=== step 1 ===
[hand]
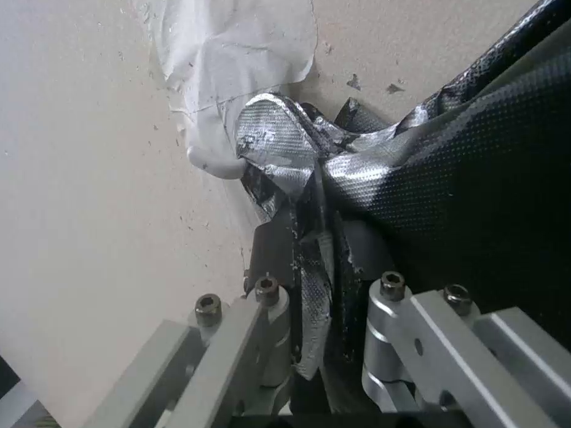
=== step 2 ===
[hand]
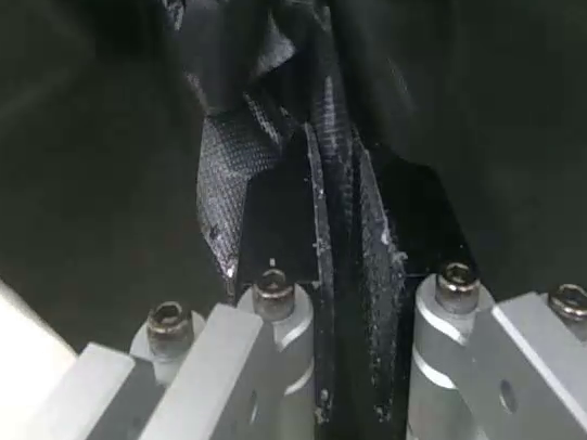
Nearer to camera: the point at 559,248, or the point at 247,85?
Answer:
The point at 247,85.
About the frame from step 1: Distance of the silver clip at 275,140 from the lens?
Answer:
0.119m.
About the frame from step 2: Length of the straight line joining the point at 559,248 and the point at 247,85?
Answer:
0.125m.
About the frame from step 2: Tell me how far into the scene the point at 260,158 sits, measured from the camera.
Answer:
0.128m.
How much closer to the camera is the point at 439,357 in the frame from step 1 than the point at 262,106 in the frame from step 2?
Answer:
0.068m.
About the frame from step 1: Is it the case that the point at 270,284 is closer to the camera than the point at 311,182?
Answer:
Yes.
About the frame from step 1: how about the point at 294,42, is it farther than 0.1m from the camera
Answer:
Yes.
